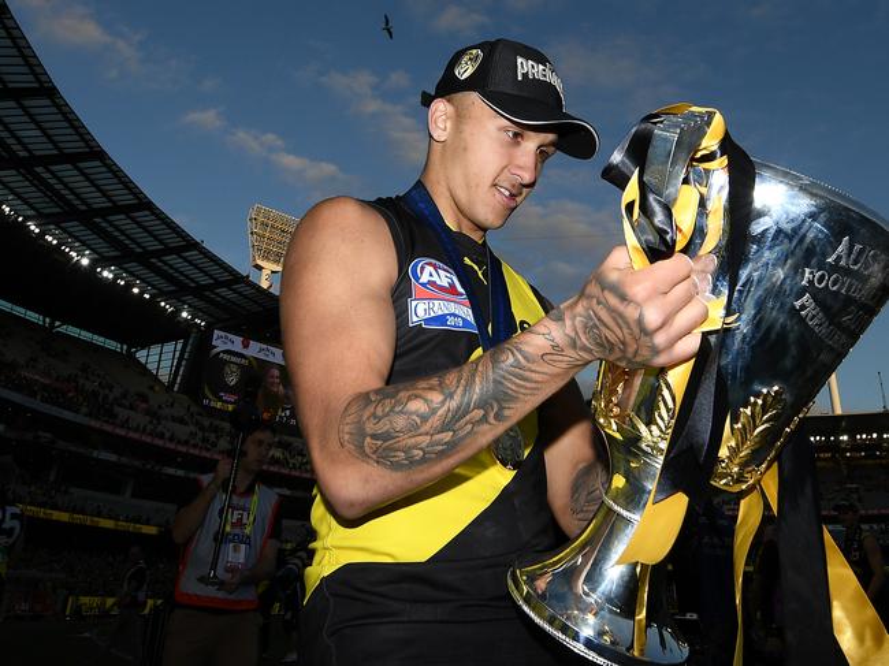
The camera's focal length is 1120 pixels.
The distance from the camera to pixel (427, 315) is 1008mm.
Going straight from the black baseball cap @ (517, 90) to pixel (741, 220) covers 370mm.
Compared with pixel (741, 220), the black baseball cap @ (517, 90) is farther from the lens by 299mm.
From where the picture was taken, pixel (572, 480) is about 1112mm away.
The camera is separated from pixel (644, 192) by 795mm.
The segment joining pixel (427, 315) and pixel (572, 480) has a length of 240mm.
